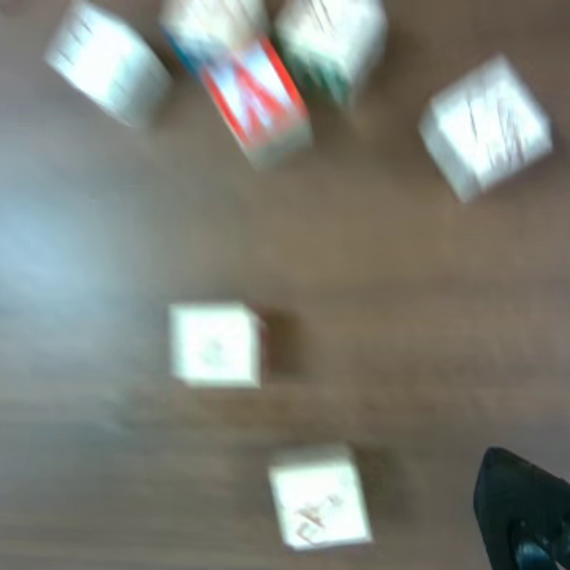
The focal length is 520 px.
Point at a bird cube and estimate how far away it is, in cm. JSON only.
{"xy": [100, 54], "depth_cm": 21.2}
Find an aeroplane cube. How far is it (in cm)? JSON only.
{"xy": [249, 81], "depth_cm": 19.9}
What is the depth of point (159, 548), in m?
0.230
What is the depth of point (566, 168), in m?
0.202
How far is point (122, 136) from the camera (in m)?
0.241
